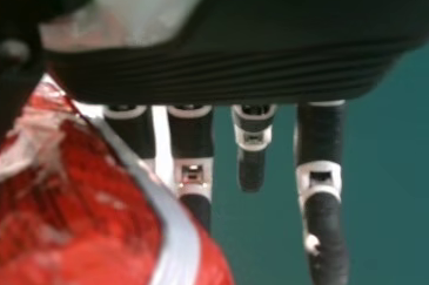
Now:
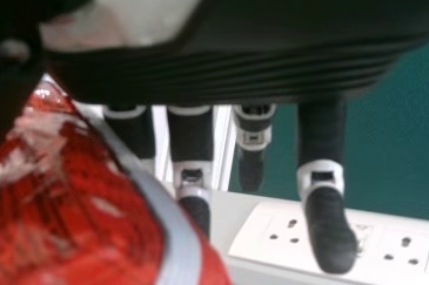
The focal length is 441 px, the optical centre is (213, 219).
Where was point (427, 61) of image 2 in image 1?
[347, 214]
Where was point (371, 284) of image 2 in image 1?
out of view
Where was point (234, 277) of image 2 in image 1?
out of view
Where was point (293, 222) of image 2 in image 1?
out of view
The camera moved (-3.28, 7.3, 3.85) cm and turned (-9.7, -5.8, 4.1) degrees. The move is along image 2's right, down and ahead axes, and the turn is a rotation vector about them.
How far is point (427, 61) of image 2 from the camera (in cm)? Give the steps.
Match in image 1: (347, 214)
Lens distortion: too large to triangulate
Depth by eye ≈ 44.6 cm
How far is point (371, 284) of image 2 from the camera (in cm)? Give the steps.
Match in image 1: out of view, so can't triangulate
Depth by eye ≈ 36.2 cm
